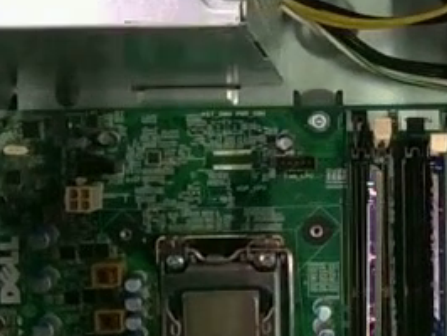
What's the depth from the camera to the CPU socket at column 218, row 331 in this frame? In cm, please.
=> 26.3
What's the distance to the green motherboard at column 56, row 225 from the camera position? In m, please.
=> 0.277
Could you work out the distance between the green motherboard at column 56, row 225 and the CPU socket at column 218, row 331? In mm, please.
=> 77
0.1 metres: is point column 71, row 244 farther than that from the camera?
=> yes
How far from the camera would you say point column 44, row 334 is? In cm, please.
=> 27.2
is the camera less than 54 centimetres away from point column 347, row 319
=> yes
